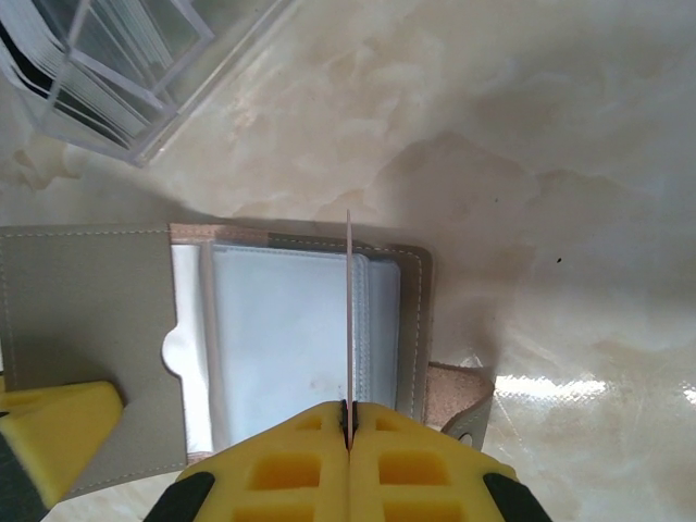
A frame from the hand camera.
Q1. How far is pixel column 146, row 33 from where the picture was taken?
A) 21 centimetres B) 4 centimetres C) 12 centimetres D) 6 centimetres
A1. C

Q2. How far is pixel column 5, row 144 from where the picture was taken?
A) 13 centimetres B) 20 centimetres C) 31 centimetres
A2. B

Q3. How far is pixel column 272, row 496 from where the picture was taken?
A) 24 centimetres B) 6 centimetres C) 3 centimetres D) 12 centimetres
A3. B

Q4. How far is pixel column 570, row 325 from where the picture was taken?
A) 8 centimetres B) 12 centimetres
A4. B

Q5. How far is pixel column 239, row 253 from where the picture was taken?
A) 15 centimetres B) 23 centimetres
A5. A

